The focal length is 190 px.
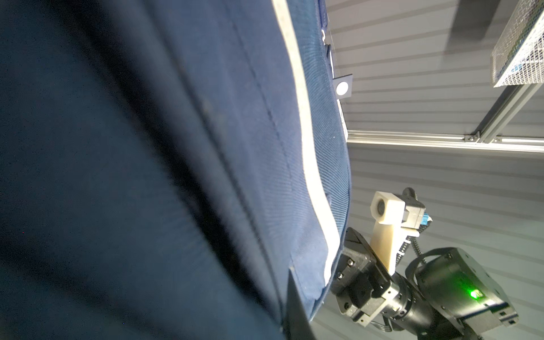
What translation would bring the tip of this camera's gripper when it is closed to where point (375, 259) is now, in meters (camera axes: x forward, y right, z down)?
(0.141, 0.128, 0.053)

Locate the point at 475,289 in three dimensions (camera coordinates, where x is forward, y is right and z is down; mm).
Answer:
(202, 217, 120)

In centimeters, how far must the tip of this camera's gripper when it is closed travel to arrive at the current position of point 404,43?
62.8

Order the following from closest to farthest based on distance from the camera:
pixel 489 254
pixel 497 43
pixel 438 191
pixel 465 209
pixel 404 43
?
pixel 497 43, pixel 404 43, pixel 489 254, pixel 465 209, pixel 438 191

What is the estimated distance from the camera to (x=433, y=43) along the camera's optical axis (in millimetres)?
465

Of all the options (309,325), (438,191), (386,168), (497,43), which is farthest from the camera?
(386,168)

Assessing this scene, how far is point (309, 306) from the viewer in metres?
0.122

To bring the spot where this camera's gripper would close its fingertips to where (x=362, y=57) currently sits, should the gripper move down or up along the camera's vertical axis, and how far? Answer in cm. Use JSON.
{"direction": "up", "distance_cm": 35.8}

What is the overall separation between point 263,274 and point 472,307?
27.6cm

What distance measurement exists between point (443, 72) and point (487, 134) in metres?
0.297

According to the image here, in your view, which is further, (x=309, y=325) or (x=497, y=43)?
(x=497, y=43)

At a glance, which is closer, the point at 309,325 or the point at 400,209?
the point at 309,325

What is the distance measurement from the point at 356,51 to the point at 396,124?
36.1 cm

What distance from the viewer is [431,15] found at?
0.419 metres

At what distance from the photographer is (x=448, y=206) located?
658 millimetres

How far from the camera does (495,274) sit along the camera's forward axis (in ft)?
1.817

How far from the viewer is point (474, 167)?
66.3 cm

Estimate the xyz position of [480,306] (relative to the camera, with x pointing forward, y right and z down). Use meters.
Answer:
(0.203, 0.223, 0.137)

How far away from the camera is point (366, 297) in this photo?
8.67 inches

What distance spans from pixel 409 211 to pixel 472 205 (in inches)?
25.81

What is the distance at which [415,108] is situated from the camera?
65.6 centimetres

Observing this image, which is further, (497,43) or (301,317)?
(497,43)

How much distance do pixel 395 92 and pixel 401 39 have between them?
18.1 cm

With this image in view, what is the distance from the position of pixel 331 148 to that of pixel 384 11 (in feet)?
1.687

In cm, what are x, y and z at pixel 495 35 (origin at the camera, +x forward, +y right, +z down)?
(41.3, 48.5, -27.3)

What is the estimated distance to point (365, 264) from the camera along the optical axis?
230 millimetres

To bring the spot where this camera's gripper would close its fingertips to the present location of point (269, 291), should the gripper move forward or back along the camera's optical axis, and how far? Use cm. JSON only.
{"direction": "back", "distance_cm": 2.0}
